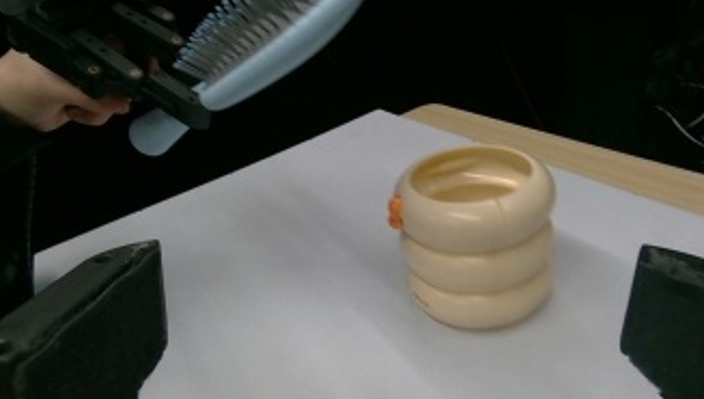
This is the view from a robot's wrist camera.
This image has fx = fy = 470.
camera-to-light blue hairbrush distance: 9 in
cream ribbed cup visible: yes
